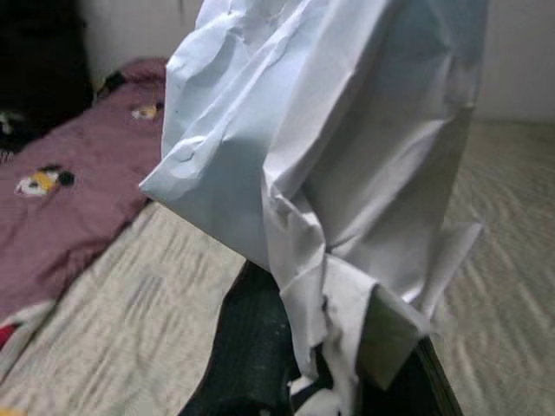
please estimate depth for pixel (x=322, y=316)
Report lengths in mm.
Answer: 68
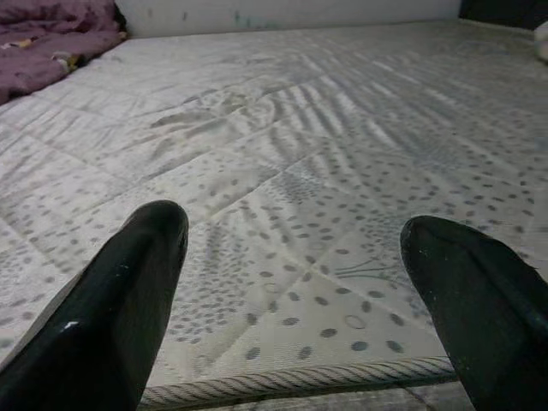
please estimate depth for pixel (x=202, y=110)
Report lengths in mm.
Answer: 523
